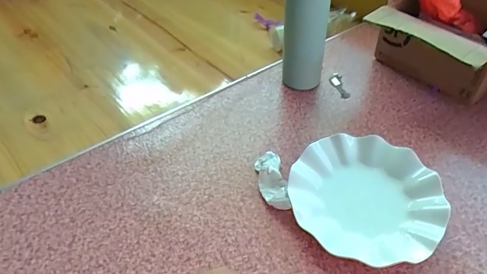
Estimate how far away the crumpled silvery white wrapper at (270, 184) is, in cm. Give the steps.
Edges: (268, 151), (280, 210)
Real span ≈ 7.6 cm
Span in pixels = sqrt((280 - 268)^2 + (210 - 151)^2) = 60 px
Focal length ≈ 360 px
Depth = focal length * real span / span in pixels = 360 * 7.6 / 60 = 45.6 cm
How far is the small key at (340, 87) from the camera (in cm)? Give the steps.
Edges: (333, 73), (347, 99)
Real span ≈ 5.1 cm
Span in pixels = sqrt((347 - 333)^2 + (99 - 73)^2) = 30 px
Depth = focal length * real span / span in pixels = 360 * 5.1 / 30 = 61.2 cm
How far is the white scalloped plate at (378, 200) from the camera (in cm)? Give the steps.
Edges: (290, 203), (449, 203)
Real span ≈ 19.4 cm
Span in pixels = 449 - 290 = 159 px
Depth = focal length * real span / span in pixels = 360 * 19.4 / 159 = 43.9 cm
